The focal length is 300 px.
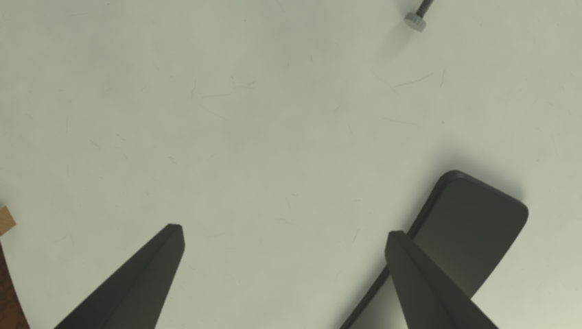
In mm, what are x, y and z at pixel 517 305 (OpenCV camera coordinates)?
(182, 113, 172)

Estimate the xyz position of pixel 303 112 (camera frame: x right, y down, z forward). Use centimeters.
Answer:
(0.6, -2.3, 13.0)

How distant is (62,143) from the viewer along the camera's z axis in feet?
0.463

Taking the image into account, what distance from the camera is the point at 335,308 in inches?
6.73

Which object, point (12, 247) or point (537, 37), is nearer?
point (537, 37)

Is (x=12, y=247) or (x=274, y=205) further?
(x=12, y=247)

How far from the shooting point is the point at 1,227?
0.152m

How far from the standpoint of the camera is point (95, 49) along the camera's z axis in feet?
0.400

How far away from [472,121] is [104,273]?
24.8 centimetres

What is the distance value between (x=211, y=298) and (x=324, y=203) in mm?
99

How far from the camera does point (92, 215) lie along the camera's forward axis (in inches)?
6.17

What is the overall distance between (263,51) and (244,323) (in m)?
0.168

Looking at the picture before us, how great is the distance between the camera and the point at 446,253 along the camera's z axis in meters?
0.144

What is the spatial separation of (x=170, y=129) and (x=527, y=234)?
22.2 cm

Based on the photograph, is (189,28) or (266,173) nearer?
(189,28)

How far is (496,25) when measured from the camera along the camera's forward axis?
0.109 m

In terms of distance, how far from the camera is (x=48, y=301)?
0.199 meters

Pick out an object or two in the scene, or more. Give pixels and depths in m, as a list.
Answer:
- bolt (417, 18): 0.104 m
- phone (454, 240): 0.141 m
- cube (5, 221): 0.158 m
